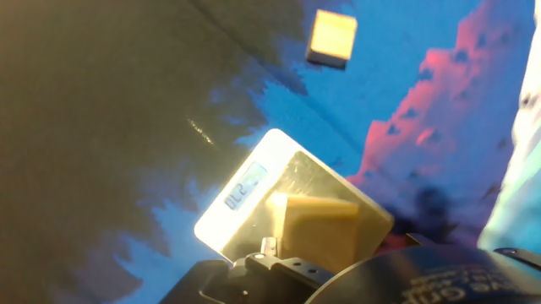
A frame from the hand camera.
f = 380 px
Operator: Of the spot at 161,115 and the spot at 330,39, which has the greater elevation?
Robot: The spot at 330,39.
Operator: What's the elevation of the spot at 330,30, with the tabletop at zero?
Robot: 3.0 cm.
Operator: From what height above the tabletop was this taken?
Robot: 31.1 cm.
